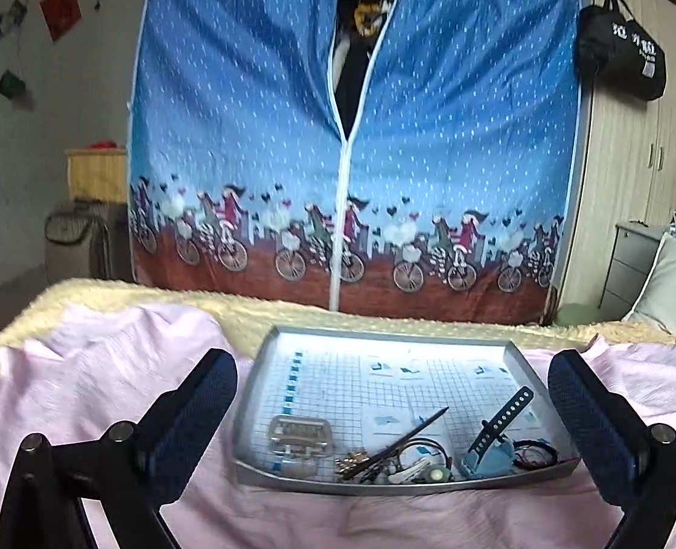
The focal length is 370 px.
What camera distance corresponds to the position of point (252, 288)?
1.175m

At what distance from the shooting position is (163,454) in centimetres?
7.0

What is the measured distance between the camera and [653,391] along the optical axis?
37.8cm

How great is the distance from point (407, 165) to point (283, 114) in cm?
39.5

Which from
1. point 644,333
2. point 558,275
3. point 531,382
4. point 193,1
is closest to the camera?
point 531,382

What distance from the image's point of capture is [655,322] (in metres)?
0.667

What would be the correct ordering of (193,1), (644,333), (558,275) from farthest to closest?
(558,275) → (193,1) → (644,333)

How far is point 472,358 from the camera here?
19.90 inches

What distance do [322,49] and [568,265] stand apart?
113.4 centimetres

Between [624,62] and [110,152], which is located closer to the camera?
[624,62]

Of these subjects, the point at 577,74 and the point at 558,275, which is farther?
the point at 558,275

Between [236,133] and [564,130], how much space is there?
1.043 m

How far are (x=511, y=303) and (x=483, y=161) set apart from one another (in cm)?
50.4

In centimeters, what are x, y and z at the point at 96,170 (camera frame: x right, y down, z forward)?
(-103.0, -40.1, 126.8)

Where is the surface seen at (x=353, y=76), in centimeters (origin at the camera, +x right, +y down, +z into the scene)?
(3.4, -58.6, 99.1)

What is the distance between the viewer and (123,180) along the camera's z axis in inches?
49.09

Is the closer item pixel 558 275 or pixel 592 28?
pixel 592 28

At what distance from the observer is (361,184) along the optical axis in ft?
3.427

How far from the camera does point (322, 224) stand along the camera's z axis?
109.1cm

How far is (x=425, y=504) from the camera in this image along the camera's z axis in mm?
283

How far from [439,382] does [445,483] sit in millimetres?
192

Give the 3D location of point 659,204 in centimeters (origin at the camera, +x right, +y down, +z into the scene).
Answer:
(127.5, -26.0, 105.0)

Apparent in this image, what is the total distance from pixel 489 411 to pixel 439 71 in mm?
968
